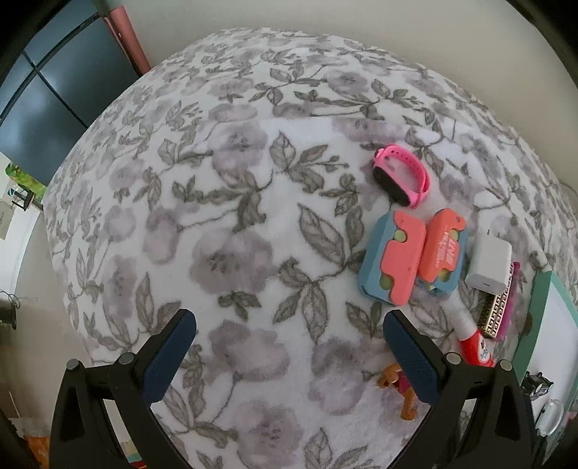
sensor-to-point <333, 202> distance: 19 centimeters.
point <137, 244> z distance from camera: 19 centimeters.
point <262, 360> depth from viewpoint: 15 centimeters.
depth of point <169, 409>: 14 centimeters.
Euclidean point <169, 409>–point <211, 339>: 9 centimeters.
point <333, 202>–point <205, 177> distance: 13 centimeters.
point <199, 350> distance to camera: 16 centimeters.
true distance point <262, 360> to point <199, 350>: 5 centimeters.
